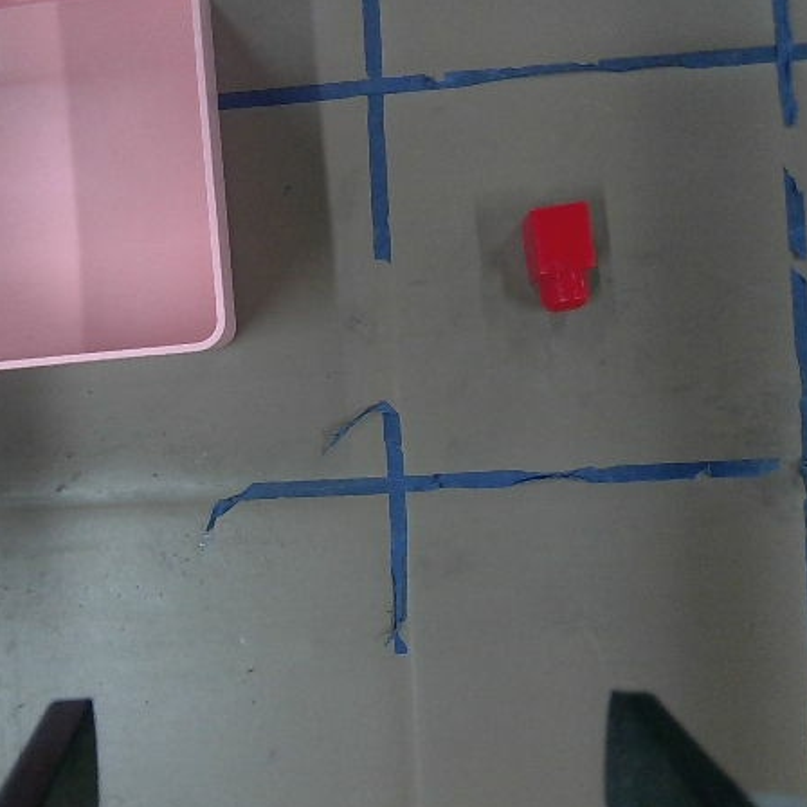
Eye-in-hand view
Query: How wide is the red block from the gripper's point of view in cm? No need to be exact. Digits only.
Result: 4
Query: Determine the length of the red block. Report lengths in cm. No need to be exact. Digits only.
Result: 6
Query: Find the depth of the red block. Report lengths in cm. No need to be exact. Digits only.
Result: 46
